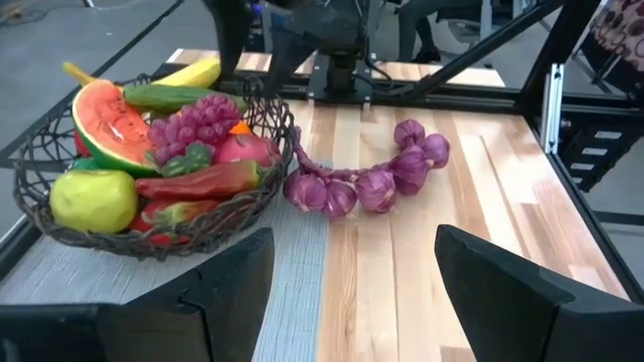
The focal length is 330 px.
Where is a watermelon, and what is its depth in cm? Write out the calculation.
Pixel: (111, 125)
Edges: (89, 148), (142, 117)
Size in the image = sqrt((142 - 89)^2 + (148 - 117)^2) = 61 px
Physical size ≈ 6.9 cm
Depth = focal length * physical size / size in the image = 330 * 6.9 / 61 = 37.3 cm
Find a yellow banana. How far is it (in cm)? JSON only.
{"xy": [199, 74], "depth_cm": 46.5}
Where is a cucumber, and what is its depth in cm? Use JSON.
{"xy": [162, 99], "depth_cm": 40.3}
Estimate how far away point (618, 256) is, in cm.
41.9
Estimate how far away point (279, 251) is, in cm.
41.0
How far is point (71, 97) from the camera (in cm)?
226.0
